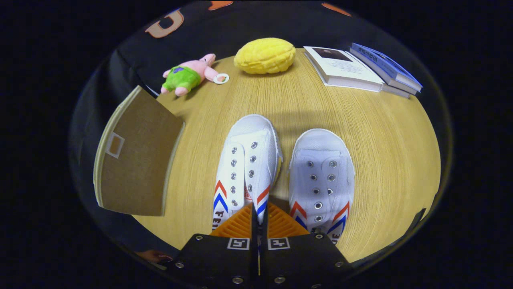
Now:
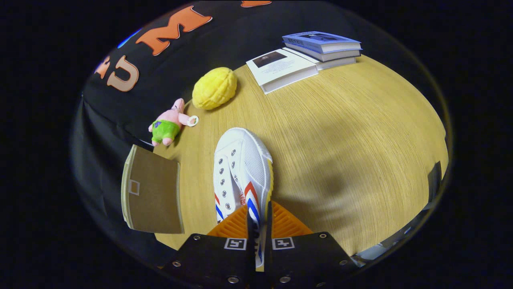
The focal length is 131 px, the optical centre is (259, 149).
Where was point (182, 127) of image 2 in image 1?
[205, 81]
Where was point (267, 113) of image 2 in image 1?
[327, 106]
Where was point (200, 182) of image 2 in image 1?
[211, 157]
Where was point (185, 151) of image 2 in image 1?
[199, 111]
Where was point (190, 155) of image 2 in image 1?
[205, 116]
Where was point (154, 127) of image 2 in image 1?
[172, 72]
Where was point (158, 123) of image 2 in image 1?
[179, 69]
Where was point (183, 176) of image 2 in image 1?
[185, 141]
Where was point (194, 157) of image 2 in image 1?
[210, 122]
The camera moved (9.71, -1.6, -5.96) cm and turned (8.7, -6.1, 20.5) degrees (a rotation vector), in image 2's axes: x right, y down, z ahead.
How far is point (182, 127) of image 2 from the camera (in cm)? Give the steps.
Match in image 1: (205, 81)
Lens distortion: too large to triangulate
Depth ≈ 47.7 cm
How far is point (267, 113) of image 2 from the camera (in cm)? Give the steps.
Match in image 1: (327, 106)
Lens distortion: too large to triangulate
Depth ≈ 27.3 cm
